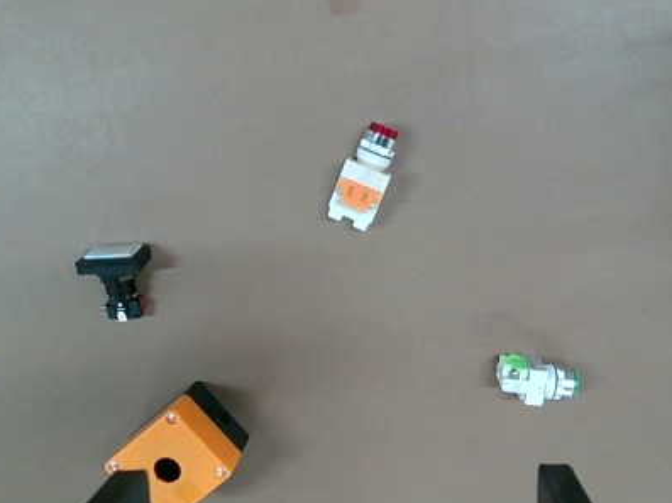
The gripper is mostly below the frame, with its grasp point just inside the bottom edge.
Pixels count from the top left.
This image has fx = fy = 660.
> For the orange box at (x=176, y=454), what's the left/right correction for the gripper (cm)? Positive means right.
-15.6
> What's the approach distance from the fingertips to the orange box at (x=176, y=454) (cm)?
33.5
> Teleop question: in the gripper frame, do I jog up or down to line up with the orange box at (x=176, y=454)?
down
